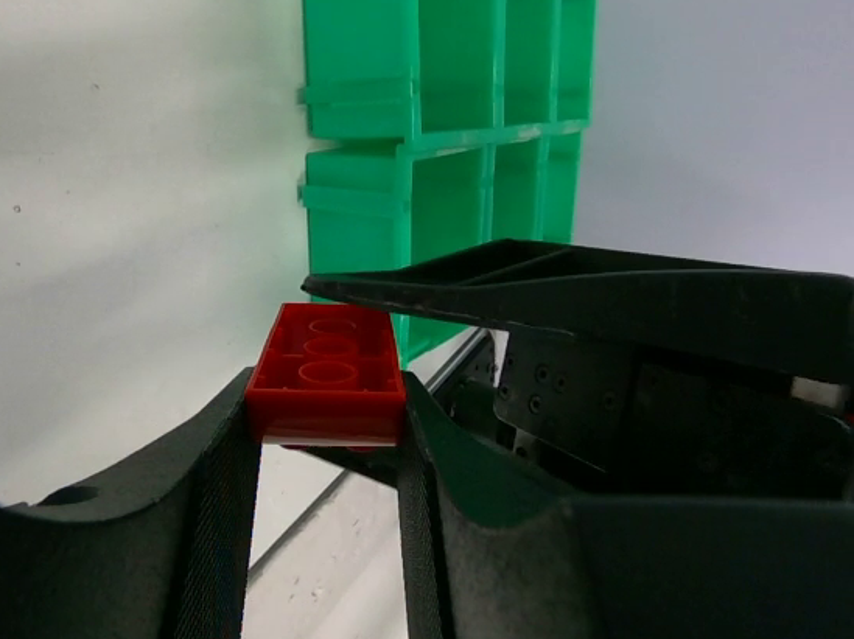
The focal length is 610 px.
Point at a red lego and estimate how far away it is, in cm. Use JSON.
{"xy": [327, 386], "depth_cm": 11.9}
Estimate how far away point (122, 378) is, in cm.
30.2
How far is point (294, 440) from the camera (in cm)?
12.3
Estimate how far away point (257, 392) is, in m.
0.12
